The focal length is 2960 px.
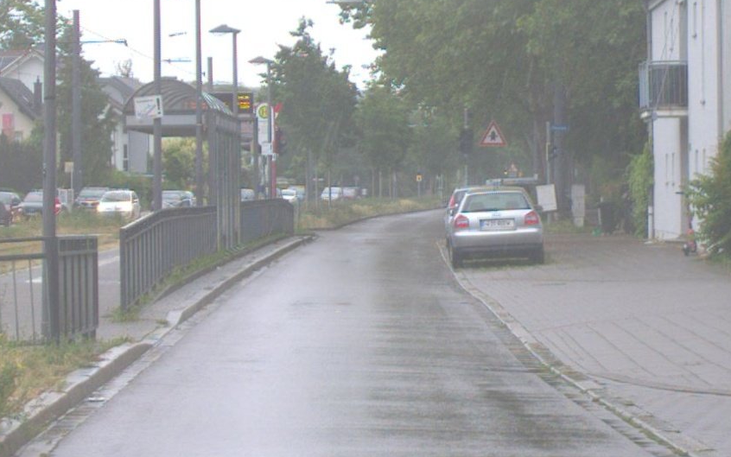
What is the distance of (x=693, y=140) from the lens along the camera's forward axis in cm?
6617

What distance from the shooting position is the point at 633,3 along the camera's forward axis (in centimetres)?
7584

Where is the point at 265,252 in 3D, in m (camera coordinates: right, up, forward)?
(-1.84, -0.44, 54.58)

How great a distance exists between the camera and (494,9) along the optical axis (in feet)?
248

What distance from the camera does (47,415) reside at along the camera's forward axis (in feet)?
53.4

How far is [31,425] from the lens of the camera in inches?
654

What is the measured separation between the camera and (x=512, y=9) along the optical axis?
76.0 metres

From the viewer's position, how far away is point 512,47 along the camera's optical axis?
255 feet

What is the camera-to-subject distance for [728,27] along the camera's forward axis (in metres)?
57.9

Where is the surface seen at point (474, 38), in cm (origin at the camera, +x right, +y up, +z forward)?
(287, 496, 7772)

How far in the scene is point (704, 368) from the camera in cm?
2373
